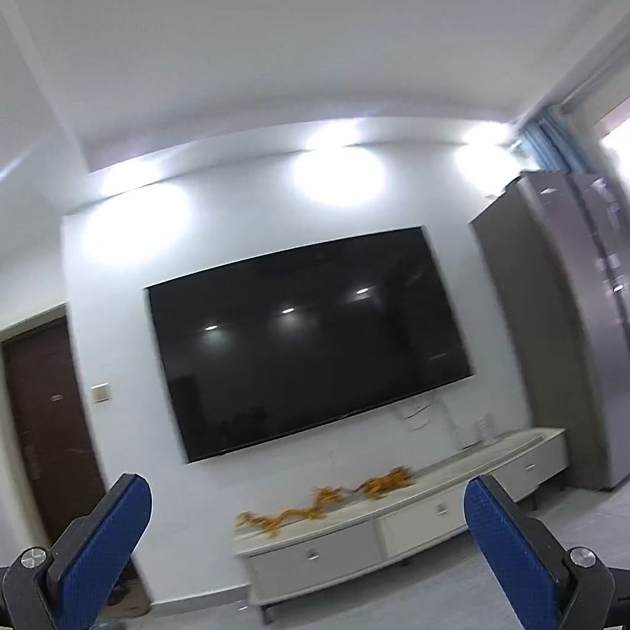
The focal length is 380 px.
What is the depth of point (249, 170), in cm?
194.9
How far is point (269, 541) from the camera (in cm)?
150.9
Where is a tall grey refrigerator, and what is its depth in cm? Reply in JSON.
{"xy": [589, 336], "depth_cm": 146.9}
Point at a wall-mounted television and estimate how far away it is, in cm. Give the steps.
Position in the image: (308, 343)
Opposite edges: (282, 251), (331, 422)
Size in the image = √((331 - 282)² + (422 - 251)²) = 178 px
Physical size ≈ 88.7 cm
Distance = focal length · physical size / size in the image = 380 · 88.7 / 178 = 189.4 cm
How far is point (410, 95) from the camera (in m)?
1.771
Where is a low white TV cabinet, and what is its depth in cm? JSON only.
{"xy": [406, 532], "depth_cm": 157.1}
